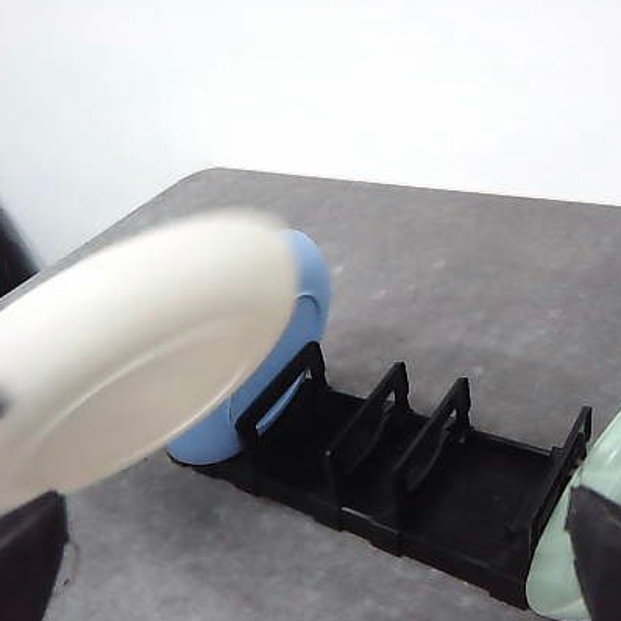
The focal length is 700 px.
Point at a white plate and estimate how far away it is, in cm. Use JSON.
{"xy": [125, 345], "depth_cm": 31.6}
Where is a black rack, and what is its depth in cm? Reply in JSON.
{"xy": [454, 496], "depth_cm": 51.1}
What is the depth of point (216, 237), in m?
0.34
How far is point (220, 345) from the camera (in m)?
0.35
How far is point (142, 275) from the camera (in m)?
0.32
